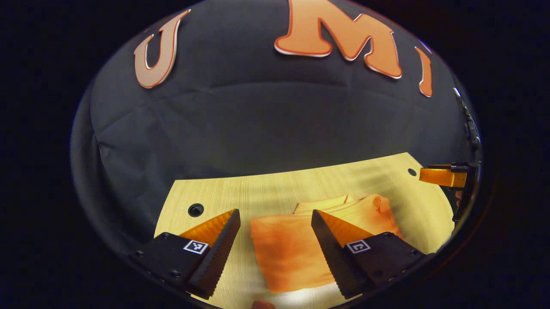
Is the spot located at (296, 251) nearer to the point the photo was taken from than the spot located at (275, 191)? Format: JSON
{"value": true}
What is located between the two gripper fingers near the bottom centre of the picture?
It is a piece of soft-looking orange material, which appears to be folded.
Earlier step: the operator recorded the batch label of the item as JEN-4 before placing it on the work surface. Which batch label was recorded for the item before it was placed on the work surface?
The recorded batch label was JEN-4.
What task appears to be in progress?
Folding or handling a piece of soft material.
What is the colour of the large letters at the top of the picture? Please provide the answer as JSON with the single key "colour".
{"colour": "orange"}
